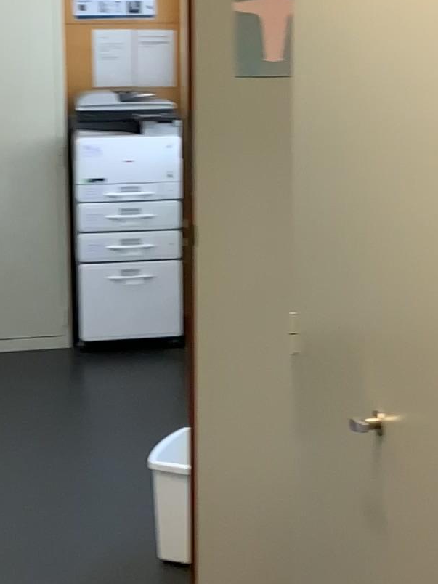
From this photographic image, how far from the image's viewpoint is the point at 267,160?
3042 mm

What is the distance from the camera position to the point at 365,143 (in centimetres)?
187

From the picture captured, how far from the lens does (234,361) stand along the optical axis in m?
3.17

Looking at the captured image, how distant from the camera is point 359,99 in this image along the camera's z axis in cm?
188

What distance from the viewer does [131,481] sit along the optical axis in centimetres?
410

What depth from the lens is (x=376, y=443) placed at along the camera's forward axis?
1.91 m

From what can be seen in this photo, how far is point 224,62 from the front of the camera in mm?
2973

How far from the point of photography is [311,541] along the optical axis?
2317mm
